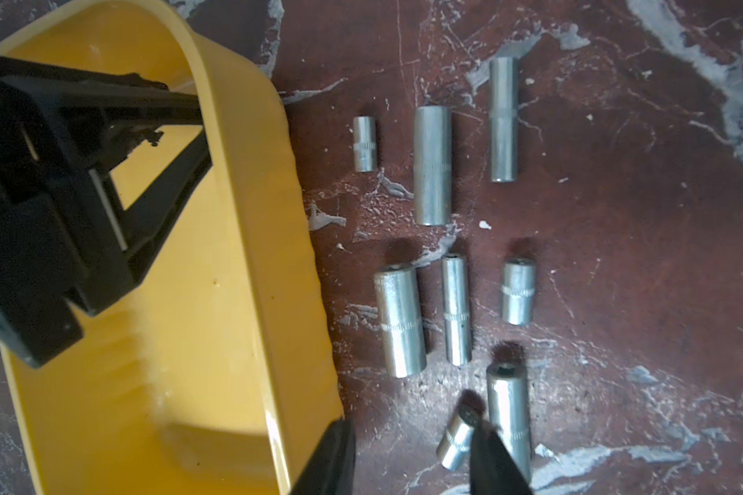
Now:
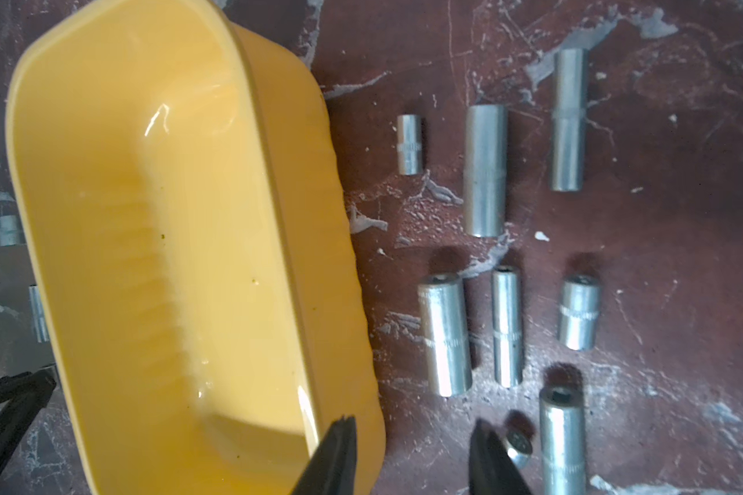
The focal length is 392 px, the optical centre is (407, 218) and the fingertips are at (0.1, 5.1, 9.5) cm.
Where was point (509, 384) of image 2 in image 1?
[459, 362]
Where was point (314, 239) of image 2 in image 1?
[275, 240]
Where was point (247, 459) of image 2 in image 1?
[209, 465]
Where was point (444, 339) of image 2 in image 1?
[398, 323]
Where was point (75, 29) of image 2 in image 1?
[32, 37]
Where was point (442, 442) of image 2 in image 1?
[401, 427]
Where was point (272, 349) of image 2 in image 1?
[233, 350]
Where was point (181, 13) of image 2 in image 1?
[145, 22]
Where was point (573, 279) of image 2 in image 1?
[512, 261]
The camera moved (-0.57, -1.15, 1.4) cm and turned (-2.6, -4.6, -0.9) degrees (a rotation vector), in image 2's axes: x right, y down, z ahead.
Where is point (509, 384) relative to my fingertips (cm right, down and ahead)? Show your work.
Match in image 1: (459, 362)
Lens distortion: small
Without the rotation = (459, 362) rotated by (2.6, 4.6, 0.9) degrees = (488, 345)
Shift in y = 345 - 384 = -39 px
Pixels from centre = 345 - 218 = 127 px
Depth = (focal length * move down - pixels from centre * move ahead) / shift = (392 * (-1.15) - 127 * 1.4) / (-39) = (-450.8 - 177.8) / (-39) = -628.6 / (-39) = 16.1 cm
Right of the camera ≈ 4.2 cm
Down from the camera ≈ 6.4 cm
Offset = (right, down, depth) - fingertips = (4.2, 6.4, 16.1) - (0.1, 5.1, 9.5) = (4.1, 1.3, 6.6) cm
Would closing now pinch that exact spot? no
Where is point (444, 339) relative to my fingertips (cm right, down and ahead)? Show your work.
Match in image 1: (398, 323)
Lens distortion: small
Without the rotation = (398, 323) rotated by (2.6, 4.6, 0.9) degrees = (428, 304)
Shift in y = 304 - 339 = -35 px
Pixels from centre = 304 - 218 = 86 px
Depth = (focal length * move down - pixels from centre * move ahead) / shift = (392 * (-1.15) - 86 * 1.4) / (-35) = (-450.8 - 120.4) / (-35) = -571.2 / (-35) = 16.3 cm
Right of the camera ≈ 1.5 cm
Down from the camera ≈ 4.7 cm
Offset = (right, down, depth) - fingertips = (1.5, 4.7, 16.3) - (0.1, 5.1, 9.5) = (1.4, -0.4, 6.8) cm
Would closing now pinch that exact spot? no
